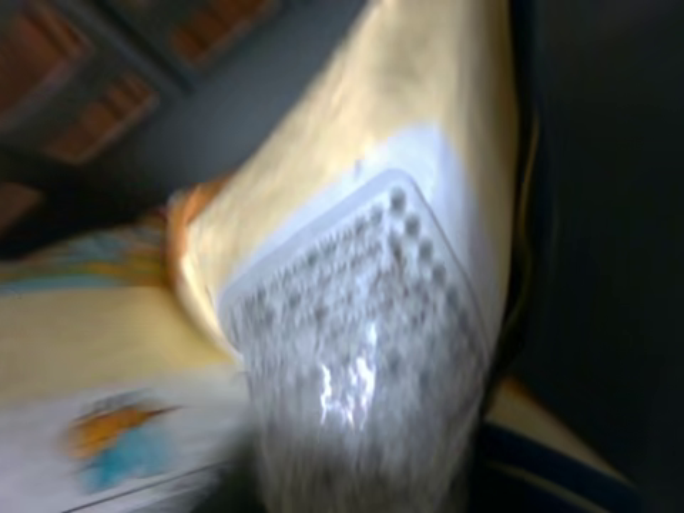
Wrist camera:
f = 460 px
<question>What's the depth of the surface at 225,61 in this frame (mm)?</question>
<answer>110 millimetres.</answer>
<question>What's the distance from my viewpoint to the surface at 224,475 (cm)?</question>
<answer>6.5 centimetres.</answer>
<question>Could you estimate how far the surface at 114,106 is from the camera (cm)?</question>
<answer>10.1 centimetres.</answer>
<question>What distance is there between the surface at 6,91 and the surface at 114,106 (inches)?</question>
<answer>0.8 inches.</answer>
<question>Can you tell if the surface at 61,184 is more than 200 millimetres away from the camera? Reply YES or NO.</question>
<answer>NO.</answer>
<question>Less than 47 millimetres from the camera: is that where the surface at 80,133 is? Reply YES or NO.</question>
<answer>NO.</answer>
